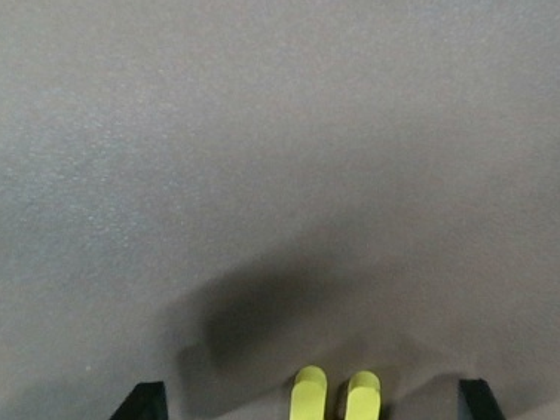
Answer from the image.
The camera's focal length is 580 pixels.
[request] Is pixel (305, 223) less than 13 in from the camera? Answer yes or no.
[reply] Yes
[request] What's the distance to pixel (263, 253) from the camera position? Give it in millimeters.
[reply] 152
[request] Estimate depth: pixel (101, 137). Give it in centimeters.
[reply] 15.0
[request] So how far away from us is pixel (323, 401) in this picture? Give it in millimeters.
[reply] 154
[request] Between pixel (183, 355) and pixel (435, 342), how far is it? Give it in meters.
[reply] 0.069
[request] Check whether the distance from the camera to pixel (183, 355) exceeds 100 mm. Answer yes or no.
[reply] Yes
